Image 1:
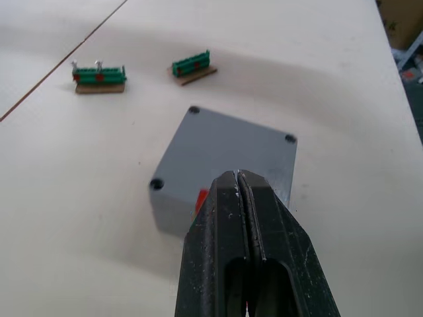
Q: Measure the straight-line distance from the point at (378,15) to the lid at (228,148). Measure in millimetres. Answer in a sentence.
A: That's roughly 457 mm.
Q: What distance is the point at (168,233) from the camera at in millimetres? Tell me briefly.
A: 175 mm from the camera.
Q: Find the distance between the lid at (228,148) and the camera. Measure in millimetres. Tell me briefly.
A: Looks like 157 mm.
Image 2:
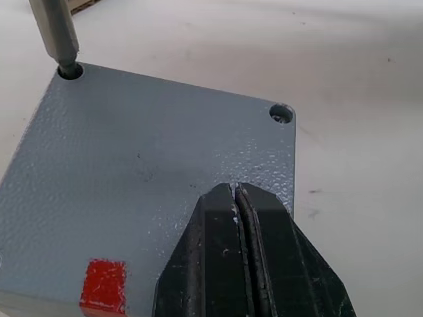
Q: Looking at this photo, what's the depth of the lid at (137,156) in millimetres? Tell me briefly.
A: Somewhere near 106 mm.
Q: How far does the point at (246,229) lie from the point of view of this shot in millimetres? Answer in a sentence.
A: It's roughly 79 mm from the lens.
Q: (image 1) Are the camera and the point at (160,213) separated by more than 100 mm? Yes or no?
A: yes
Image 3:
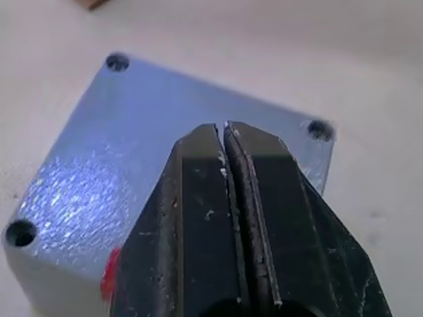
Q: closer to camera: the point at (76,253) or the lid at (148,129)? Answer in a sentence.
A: That would be the point at (76,253).
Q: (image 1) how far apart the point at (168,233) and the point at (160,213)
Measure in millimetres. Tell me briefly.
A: About 28 mm.
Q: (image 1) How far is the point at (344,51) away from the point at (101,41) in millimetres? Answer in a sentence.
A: That's roughly 320 mm.
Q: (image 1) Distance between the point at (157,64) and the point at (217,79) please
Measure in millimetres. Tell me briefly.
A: Approximately 71 mm.
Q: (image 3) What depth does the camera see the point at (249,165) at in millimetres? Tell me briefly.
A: Close to 75 mm.
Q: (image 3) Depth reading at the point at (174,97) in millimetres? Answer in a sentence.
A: It's about 160 mm away.
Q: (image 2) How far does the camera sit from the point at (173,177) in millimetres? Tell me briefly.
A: Maybe 104 mm.
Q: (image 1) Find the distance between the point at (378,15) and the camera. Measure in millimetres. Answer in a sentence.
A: That's 437 mm.
